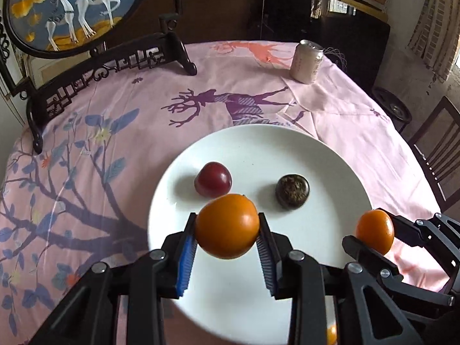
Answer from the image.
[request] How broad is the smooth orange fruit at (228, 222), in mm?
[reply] 35
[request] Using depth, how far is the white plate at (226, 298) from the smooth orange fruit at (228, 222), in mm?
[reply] 121
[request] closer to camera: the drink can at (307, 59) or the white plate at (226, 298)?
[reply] white plate
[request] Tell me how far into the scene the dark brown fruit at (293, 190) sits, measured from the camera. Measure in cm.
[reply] 21.0
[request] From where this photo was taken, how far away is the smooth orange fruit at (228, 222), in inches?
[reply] 3.8
